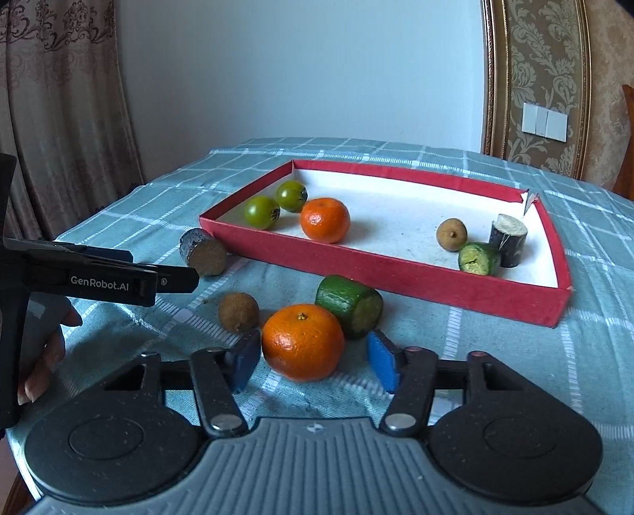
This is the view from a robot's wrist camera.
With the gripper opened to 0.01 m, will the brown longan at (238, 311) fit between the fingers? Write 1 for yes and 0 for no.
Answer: 0
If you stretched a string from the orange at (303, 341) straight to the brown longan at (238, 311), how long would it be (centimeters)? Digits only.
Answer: 5.8
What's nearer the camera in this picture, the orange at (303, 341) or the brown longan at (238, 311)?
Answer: orange
